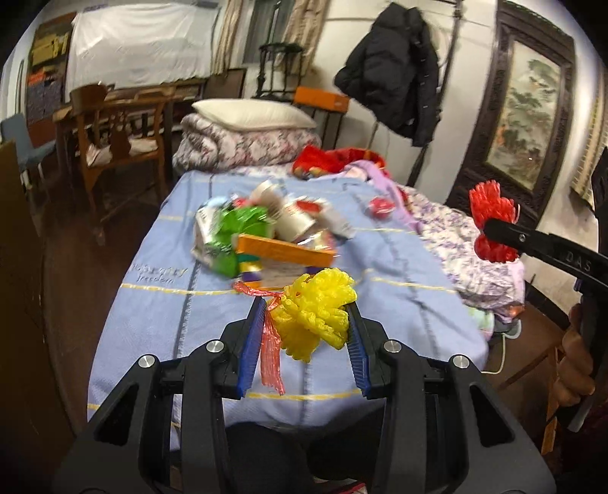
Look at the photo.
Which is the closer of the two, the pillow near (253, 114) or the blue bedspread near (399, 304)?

The blue bedspread

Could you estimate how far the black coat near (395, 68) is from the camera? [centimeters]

Approximately 69.2 centimeters

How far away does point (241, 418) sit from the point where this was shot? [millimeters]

Approximately 155 millimeters

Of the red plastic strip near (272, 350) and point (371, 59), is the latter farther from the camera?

Yes

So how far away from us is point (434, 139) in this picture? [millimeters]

Approximately 1284 millimeters

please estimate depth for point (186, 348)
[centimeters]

Approximately 18.9 centimeters

